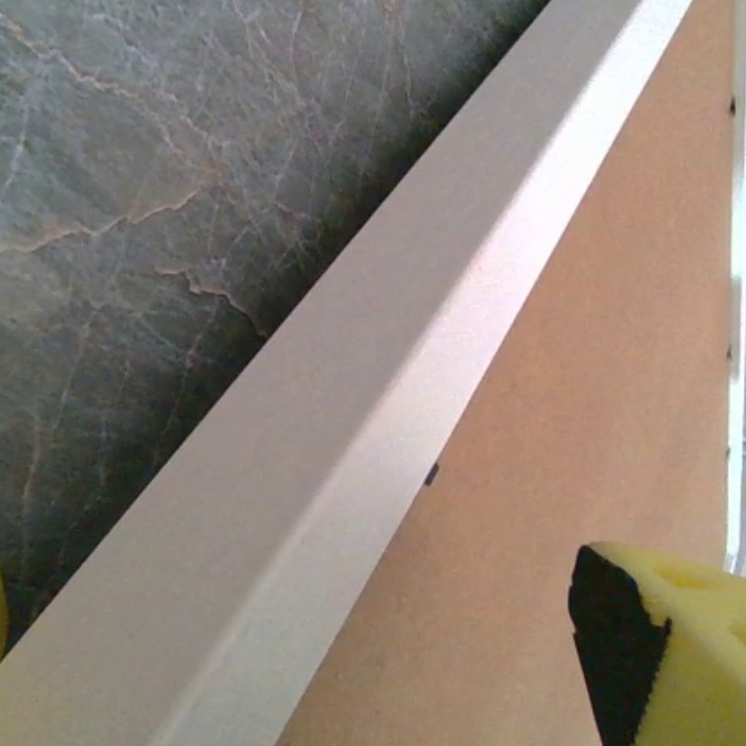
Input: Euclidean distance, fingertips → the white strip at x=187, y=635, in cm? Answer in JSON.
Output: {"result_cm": 2.9}
